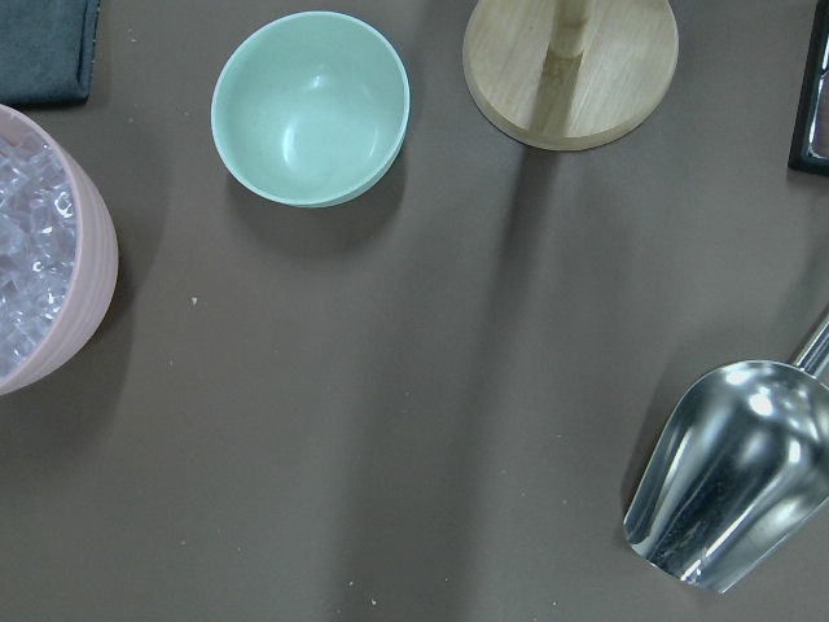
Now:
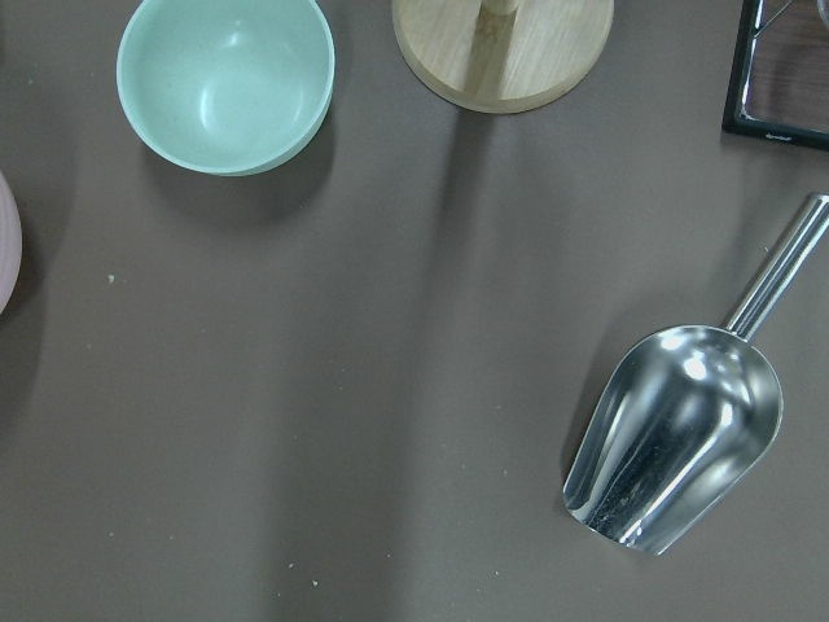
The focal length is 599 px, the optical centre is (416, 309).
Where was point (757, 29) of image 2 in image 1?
[824, 69]
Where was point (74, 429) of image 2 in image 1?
[154, 440]
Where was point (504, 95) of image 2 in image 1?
[569, 133]
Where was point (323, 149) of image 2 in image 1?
[394, 184]
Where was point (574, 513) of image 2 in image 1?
[634, 547]
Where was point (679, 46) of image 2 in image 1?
[744, 86]
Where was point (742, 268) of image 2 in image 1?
[810, 306]
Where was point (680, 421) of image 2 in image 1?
[745, 458]
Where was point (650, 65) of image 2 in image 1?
[715, 105]
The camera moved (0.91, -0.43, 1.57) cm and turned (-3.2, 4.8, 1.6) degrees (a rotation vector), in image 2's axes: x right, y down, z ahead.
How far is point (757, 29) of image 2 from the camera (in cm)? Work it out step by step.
In image 1: (824, 69)
Lens distortion: small
Corrected for the turn = (824, 69) rotated by (3.2, -4.8, -1.6) degrees = (756, 32)
Parallax in y = 32 − 29 = 3 px, too small to triangulate
Depth by eye ≈ 40.0 cm
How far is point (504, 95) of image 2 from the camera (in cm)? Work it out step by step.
In image 1: (569, 133)
Lens distortion: small
Corrected for the turn = (569, 133) rotated by (3.2, -4.8, -1.6) degrees = (513, 96)
Parallax in x = 513 − 504 = 9 px, too small to triangulate
Depth by eye ≈ 40.1 cm
